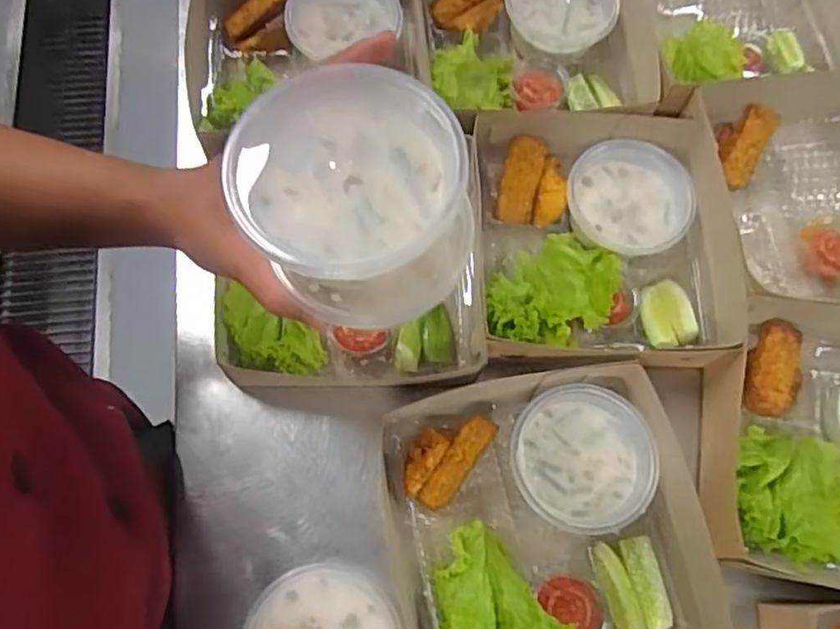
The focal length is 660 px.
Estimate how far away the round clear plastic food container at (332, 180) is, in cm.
31.3
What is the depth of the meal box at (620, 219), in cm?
56.0
